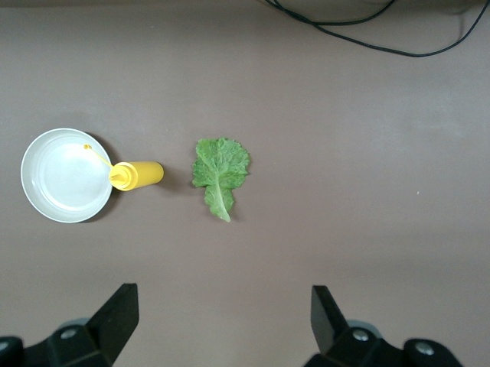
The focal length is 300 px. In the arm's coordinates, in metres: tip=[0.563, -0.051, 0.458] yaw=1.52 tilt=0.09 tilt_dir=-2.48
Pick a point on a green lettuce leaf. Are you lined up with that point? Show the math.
Green lettuce leaf: pixel (220, 166)
Spot straight below the gripper: (253, 203)
Offset right in the image ≈ -0.065 m
Offset up in the image ≈ 0.078 m
Image right, in the arm's axes = (cos(yaw), sin(yaw)) = (cos(1.52), sin(1.52)) = (0.051, 0.999)
Image up, in the arm's axes = (-sin(yaw), cos(yaw)) = (-0.999, 0.051)
Move = offset right × image right + offset up × image up = -0.065 × (0.051, 0.999) + 0.078 × (-0.999, 0.051) = (-0.081, -0.061) m
Target = tip + move = (0.563, -0.051) + (-0.081, -0.061) = (0.482, -0.112) m
Distance to move = √((-0.081)² + (-0.061)²) = 0.101 m
Lined up (within 0.02 m)? 0.101 ≥ 0.02, so no
